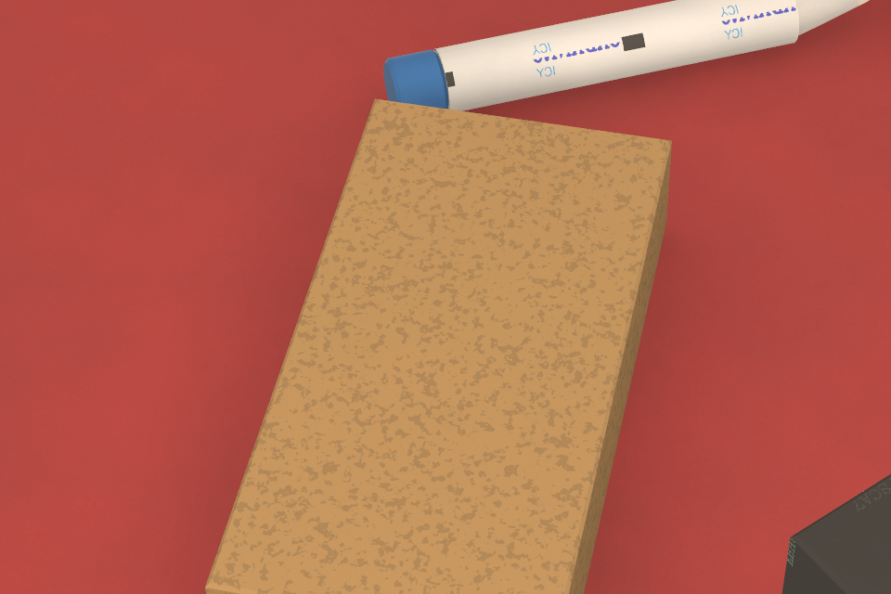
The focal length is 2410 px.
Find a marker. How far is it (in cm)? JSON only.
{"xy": [600, 49], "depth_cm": 61.9}
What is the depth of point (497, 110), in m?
0.63
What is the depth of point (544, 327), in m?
0.54
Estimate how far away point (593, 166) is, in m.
0.57
